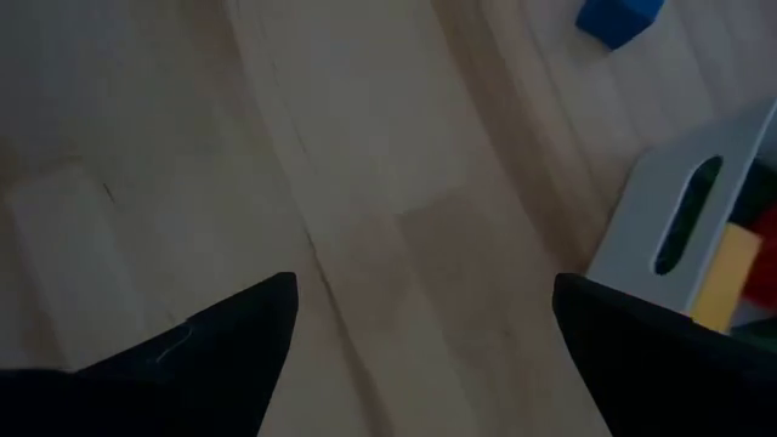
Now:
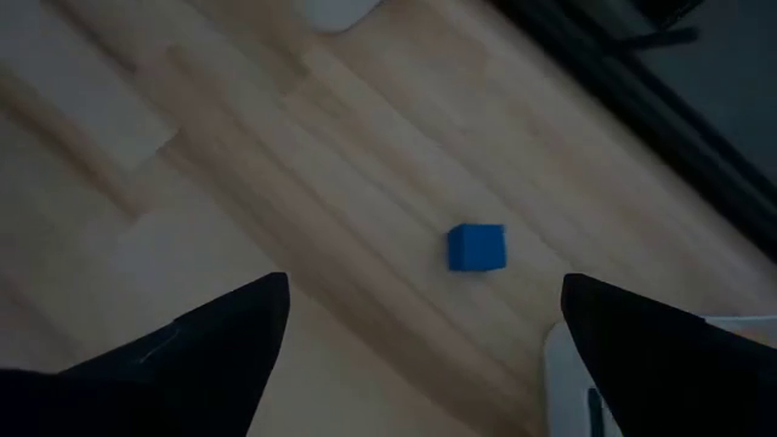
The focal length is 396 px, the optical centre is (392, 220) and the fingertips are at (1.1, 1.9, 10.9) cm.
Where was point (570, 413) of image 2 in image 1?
[636, 233]
